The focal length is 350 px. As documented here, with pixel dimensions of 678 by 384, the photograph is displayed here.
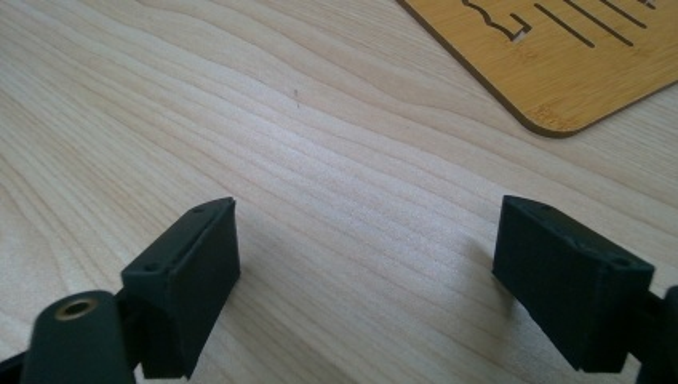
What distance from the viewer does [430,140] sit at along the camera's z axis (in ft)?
0.412

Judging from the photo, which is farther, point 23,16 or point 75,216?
point 23,16

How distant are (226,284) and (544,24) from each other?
0.168 meters

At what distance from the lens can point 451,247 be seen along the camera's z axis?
0.106 metres

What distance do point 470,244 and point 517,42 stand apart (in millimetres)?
97

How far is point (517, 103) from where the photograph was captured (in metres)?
0.131

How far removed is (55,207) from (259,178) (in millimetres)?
66

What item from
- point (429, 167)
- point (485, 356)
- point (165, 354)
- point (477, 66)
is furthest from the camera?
point (477, 66)

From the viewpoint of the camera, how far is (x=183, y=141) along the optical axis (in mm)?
124

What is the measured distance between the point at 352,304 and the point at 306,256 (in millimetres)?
19

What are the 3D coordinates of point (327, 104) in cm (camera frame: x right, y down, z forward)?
(-0.4, -3.3, 13.3)

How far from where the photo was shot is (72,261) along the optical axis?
102mm

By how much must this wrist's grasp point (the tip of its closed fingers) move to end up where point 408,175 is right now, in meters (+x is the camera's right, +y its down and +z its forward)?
(0.015, -0.012, 0.006)

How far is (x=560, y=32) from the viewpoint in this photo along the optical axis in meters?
0.150

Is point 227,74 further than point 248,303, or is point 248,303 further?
point 227,74

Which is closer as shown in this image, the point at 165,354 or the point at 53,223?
the point at 165,354

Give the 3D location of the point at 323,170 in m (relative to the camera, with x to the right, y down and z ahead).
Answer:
(-0.005, -0.007, 0.119)

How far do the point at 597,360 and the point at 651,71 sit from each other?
13.6cm

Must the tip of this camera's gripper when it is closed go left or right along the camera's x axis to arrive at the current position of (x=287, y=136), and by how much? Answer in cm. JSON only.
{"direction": "left", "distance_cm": 2.7}

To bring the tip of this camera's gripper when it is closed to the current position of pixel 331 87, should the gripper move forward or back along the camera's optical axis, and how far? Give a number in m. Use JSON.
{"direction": "forward", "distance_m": 0.026}

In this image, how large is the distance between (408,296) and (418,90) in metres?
0.081

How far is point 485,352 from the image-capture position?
91 mm

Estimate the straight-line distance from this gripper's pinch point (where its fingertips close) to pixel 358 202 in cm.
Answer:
0.4

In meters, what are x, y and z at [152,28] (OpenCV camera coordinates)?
(-0.084, -0.074, 0.156)

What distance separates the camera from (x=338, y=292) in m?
0.099

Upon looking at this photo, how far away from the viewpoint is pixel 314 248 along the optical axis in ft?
0.345

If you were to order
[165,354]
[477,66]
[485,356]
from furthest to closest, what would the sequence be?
[477,66] > [485,356] > [165,354]
